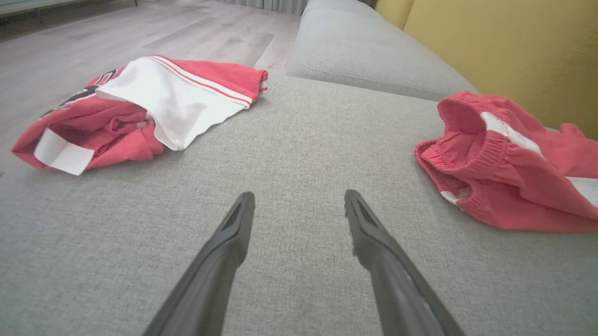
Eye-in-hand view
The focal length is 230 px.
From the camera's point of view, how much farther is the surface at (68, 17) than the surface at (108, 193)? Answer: 154.5 centimetres
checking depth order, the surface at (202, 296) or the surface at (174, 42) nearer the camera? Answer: the surface at (202, 296)
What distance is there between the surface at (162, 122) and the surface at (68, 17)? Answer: 265.8 centimetres
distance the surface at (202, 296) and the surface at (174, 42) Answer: 199.2 centimetres
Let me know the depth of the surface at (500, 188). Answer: 18.7 centimetres
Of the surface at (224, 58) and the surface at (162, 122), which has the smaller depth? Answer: the surface at (162, 122)
